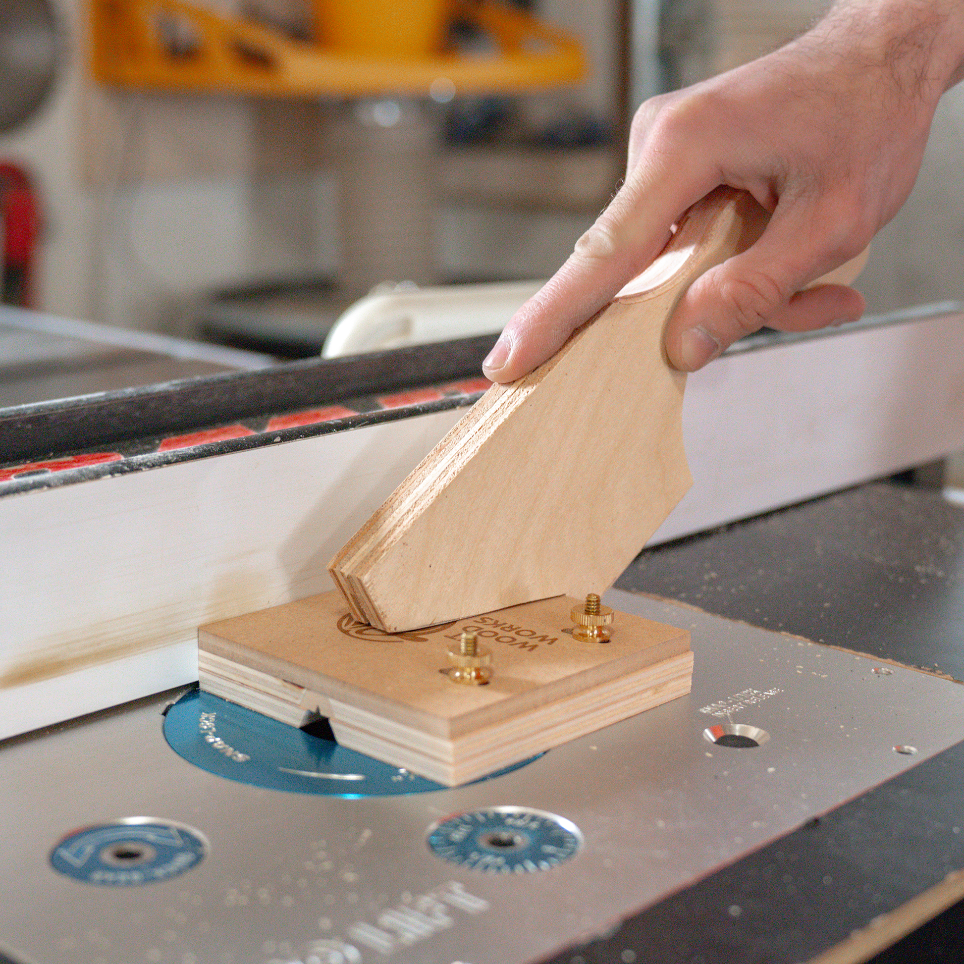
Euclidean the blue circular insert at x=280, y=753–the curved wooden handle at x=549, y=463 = 112 mm.
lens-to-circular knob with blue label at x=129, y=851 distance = 445 mm.
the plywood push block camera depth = 526 mm.
